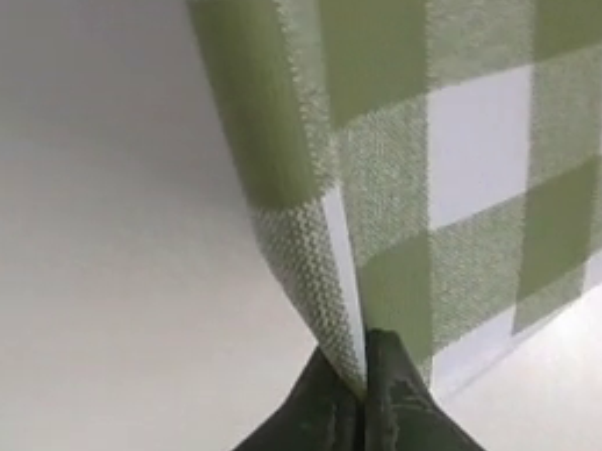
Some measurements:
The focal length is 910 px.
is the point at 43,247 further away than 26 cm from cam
nope
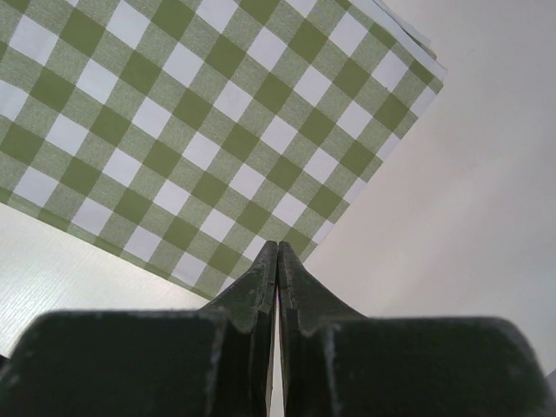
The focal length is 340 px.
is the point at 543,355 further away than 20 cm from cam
yep
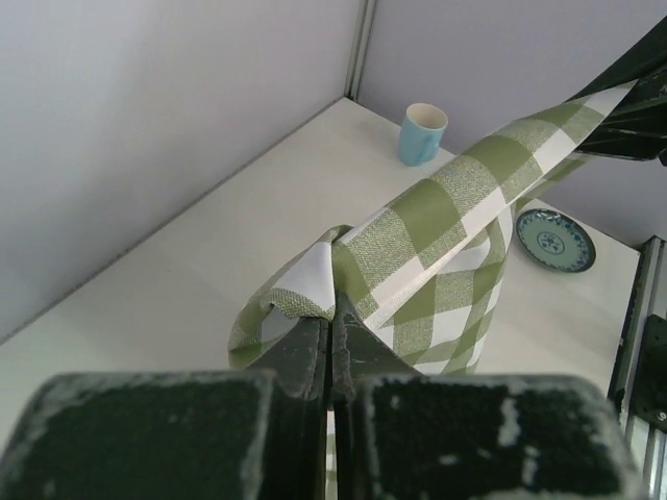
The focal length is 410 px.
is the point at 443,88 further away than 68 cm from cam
yep
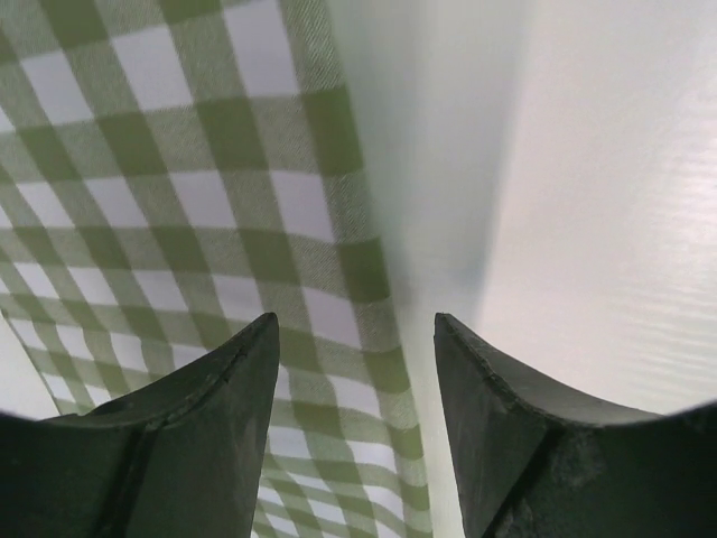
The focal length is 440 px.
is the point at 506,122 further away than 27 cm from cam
nope
